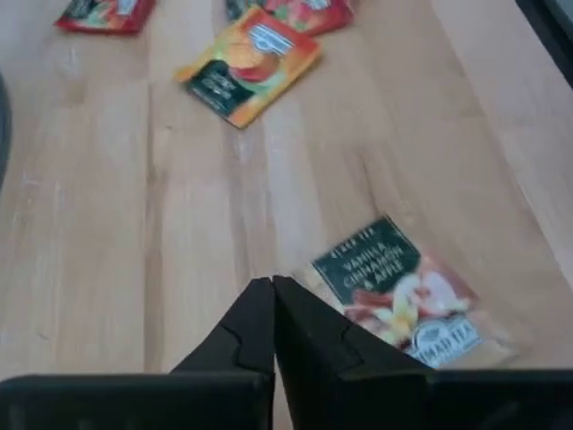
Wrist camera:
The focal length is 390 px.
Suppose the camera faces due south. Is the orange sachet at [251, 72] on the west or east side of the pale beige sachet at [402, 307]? East.
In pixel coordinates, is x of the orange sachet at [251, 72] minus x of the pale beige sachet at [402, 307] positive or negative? Negative.
